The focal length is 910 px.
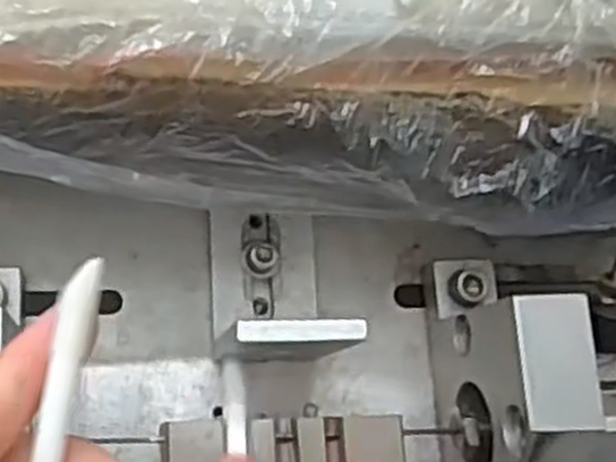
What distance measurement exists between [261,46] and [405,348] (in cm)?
13.7

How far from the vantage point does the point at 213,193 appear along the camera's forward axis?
244 millimetres

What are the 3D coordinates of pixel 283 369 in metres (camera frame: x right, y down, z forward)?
(-0.009, 0.046, 0.307)

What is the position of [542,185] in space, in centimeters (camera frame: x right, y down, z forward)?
(5.9, -1.2, 24.6)

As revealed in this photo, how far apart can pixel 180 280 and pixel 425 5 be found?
4.94 inches

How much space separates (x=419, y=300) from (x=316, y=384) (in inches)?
1.82

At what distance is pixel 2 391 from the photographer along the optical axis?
16.8 centimetres

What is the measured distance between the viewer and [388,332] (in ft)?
1.04

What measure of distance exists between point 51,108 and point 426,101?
96 millimetres

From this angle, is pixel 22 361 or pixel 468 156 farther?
pixel 468 156

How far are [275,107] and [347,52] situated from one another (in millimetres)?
21

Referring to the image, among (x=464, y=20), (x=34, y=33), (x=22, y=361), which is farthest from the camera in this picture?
(x=464, y=20)

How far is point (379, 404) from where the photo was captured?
31.2cm

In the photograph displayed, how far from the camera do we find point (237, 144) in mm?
232

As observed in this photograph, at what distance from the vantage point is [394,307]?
1.053ft

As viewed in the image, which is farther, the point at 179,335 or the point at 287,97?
the point at 179,335

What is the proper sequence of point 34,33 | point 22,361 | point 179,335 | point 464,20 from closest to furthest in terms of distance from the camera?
point 22,361 → point 34,33 → point 464,20 → point 179,335

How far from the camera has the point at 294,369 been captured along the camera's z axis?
308mm

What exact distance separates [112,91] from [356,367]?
139mm

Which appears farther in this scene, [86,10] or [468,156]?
[468,156]

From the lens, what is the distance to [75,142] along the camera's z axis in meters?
0.23

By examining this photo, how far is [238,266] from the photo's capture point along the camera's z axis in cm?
30.6

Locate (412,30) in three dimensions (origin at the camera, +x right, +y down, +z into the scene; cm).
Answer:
(2.5, -4.9, 23.0)
